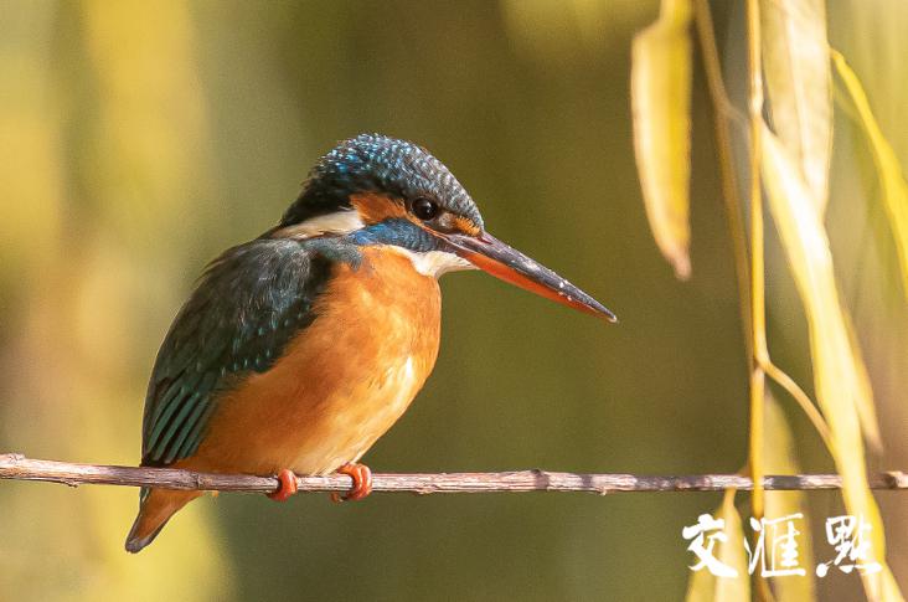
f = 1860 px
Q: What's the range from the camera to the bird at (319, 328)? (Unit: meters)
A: ~0.426 m
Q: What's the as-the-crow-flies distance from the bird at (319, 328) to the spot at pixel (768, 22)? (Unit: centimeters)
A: ~12.3 cm
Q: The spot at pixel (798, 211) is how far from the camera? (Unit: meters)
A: ~0.361 m
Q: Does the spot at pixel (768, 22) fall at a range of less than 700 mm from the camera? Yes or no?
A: yes
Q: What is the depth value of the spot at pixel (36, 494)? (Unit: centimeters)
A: ~53.9 cm
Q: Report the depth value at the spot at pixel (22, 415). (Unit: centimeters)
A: ~54.3 cm
